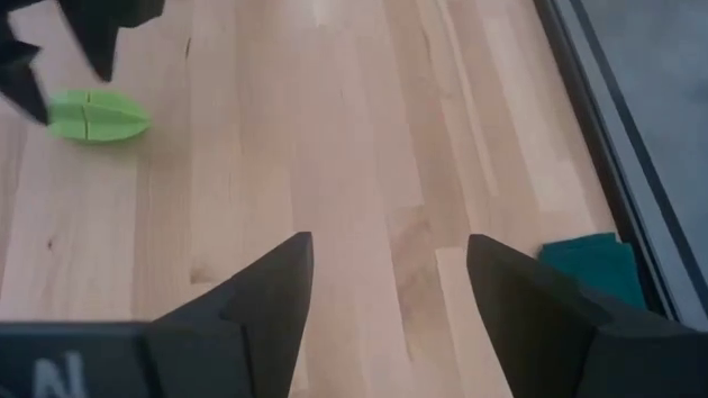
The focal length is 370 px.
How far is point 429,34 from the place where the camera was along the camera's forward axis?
0.485 m

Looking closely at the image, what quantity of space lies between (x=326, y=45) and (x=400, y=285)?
29.3 cm

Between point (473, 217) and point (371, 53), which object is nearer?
point (473, 217)

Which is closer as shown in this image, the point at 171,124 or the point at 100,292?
the point at 100,292

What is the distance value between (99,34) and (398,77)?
303mm

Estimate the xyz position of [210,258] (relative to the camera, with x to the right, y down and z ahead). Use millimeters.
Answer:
(-130, 54, 332)

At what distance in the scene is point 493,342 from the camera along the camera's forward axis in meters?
0.089

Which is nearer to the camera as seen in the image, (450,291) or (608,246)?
(450,291)

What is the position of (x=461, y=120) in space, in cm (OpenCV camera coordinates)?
(13.1, -9.5, 44.6)

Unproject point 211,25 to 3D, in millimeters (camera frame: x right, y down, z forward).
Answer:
(-162, -198, 417)

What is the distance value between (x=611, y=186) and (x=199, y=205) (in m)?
0.473

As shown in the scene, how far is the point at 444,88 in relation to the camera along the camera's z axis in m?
0.458

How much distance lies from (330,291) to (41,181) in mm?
277

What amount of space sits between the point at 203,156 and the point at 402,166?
20.7 centimetres

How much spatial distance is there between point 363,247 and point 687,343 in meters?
0.327

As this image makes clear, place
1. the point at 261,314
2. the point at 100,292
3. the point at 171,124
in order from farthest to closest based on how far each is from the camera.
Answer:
the point at 171,124 > the point at 100,292 > the point at 261,314

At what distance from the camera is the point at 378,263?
0.364 metres

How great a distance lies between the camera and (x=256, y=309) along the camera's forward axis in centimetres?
7.1

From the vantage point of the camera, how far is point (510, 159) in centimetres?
44.1

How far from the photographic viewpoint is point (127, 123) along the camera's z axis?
33.1 cm

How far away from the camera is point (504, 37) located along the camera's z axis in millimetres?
510

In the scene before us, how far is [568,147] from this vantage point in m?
0.466

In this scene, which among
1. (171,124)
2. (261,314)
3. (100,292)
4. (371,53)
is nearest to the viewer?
(261,314)
